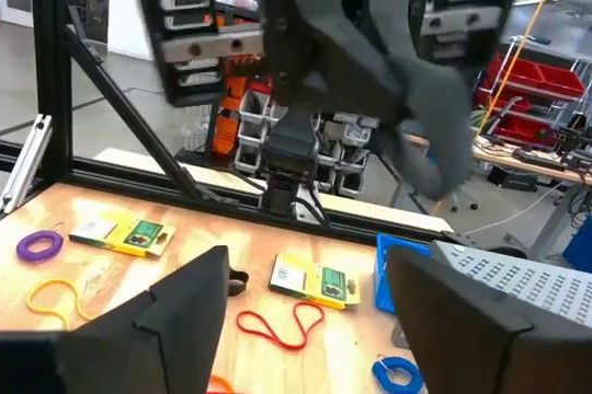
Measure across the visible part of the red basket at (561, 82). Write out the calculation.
True size ≈ 39.5 cm
Edges: (544, 77), (584, 87)
Size in pixels = sqrt((584 - 544)^2 + (87 - 77)^2) = 41 px
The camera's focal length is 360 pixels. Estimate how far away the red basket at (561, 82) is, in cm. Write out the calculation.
Distance from the camera = focal length * true size / size in pixels = 360 * 39.5 / 41 = 346.8 cm
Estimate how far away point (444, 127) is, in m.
0.12
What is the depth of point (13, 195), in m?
0.48
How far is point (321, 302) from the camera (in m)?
0.44
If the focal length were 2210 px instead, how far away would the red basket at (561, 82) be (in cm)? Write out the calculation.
Distance from the camera = focal length * true size / size in pixels = 2210 * 39.5 / 41 = 2129.1 cm
